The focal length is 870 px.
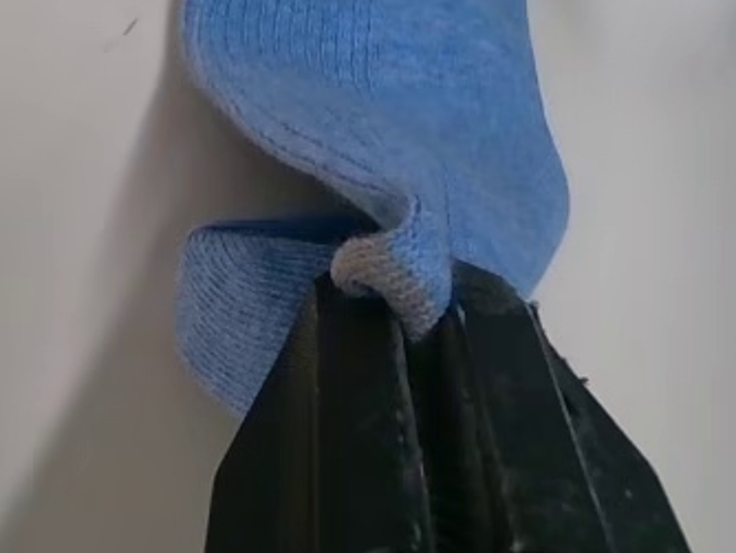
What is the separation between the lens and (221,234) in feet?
0.374

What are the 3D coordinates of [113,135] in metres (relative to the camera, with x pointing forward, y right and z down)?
(0.125, -0.038, -0.021)

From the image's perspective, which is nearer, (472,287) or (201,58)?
(472,287)

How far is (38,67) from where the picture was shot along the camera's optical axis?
12.3 centimetres

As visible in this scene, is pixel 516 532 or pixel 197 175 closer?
pixel 516 532

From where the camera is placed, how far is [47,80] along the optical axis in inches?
4.83

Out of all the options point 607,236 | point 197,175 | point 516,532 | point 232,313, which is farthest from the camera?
point 607,236

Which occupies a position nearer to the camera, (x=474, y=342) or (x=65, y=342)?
(x=474, y=342)

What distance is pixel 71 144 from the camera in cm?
12.1

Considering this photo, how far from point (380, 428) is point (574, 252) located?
4.23 inches

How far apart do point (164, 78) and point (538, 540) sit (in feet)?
0.320

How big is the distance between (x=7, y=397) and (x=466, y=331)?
0.061m

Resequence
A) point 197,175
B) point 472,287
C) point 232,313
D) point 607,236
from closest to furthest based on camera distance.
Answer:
point 472,287 < point 232,313 < point 197,175 < point 607,236

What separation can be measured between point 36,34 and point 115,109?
16 millimetres

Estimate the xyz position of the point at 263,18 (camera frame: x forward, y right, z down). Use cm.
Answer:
(13.6, -1.7, -4.1)

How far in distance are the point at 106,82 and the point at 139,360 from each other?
43 millimetres

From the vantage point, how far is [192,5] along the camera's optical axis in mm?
137

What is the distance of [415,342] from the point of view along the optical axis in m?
0.079

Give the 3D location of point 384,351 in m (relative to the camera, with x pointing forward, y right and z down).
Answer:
(0.073, 0.001, 0.006)

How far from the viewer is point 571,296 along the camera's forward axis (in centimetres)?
16.1

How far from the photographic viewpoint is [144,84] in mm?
131

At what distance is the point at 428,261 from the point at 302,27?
6.9 centimetres

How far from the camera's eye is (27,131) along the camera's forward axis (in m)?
0.119
